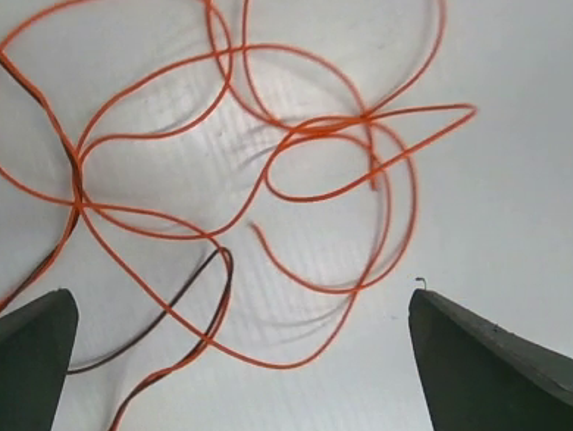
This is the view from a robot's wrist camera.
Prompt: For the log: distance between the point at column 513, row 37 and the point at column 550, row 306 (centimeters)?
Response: 14.7 cm

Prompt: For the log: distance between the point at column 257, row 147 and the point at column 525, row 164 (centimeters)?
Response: 14.4 cm

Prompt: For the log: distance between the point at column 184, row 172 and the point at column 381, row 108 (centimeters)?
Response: 9.9 cm

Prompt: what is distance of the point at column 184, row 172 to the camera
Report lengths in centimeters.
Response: 25.4 cm

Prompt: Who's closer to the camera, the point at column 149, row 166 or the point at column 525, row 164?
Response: the point at column 149, row 166

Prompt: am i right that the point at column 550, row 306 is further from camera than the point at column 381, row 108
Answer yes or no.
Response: yes

